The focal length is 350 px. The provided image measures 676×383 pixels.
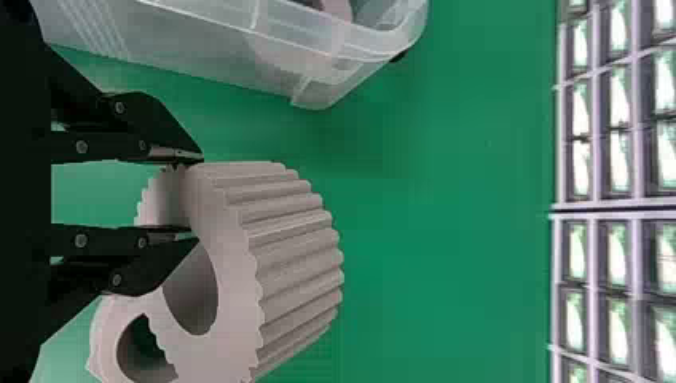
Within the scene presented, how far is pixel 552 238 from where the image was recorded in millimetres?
433

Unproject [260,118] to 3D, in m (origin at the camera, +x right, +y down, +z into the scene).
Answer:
(-0.073, -0.070, 0.318)

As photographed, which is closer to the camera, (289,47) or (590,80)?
(289,47)

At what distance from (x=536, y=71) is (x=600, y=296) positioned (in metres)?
0.29

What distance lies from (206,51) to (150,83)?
0.07 meters

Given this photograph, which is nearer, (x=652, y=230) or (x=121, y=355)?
(x=121, y=355)

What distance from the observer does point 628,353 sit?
34.0 cm

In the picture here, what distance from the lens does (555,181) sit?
0.45m

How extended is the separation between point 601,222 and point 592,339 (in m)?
0.13

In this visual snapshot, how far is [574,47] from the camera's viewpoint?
1.437 ft

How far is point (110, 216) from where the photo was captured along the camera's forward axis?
272 mm

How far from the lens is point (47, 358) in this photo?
25.4 centimetres

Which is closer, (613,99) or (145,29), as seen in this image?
(145,29)

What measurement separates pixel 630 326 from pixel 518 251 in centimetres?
12.3

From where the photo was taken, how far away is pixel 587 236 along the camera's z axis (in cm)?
39.1

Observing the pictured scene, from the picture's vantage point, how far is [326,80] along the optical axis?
0.888ft

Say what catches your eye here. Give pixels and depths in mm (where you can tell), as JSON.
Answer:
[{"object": "ribbed ring", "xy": [295, 256]}, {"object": "bin wall", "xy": [263, 56], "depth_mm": 244}]

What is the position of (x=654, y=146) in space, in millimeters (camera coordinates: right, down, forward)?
(319, -49, 345)
